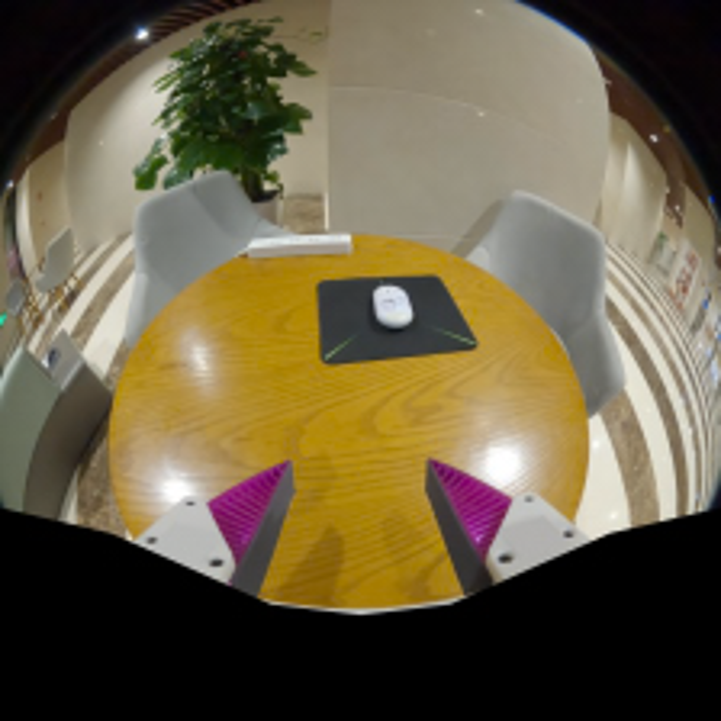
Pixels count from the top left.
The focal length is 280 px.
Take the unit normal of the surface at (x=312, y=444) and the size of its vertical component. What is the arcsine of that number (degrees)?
90

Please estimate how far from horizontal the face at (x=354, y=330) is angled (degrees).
0

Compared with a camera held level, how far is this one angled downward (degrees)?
51

